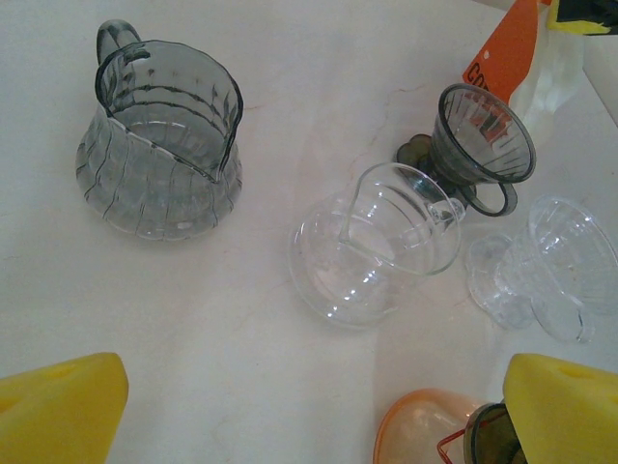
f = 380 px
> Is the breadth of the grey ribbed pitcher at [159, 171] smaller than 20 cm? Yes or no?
Yes.
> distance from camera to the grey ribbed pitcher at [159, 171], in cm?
I'd estimate 21.0 cm.
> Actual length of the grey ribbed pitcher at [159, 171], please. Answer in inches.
Roughly 4.8 in at its longest.
